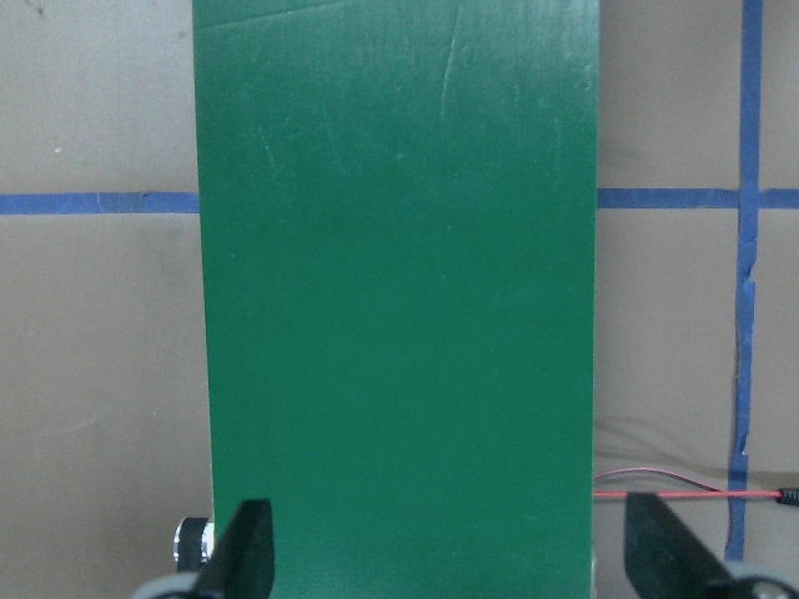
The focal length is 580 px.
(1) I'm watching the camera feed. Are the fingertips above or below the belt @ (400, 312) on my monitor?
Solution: In the picture, the fingertips are below the belt @ (400, 312).
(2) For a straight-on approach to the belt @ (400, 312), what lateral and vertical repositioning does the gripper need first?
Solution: Jog 0.013 m left and 0.046 m up.
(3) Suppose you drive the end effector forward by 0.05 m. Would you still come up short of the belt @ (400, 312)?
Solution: Yes
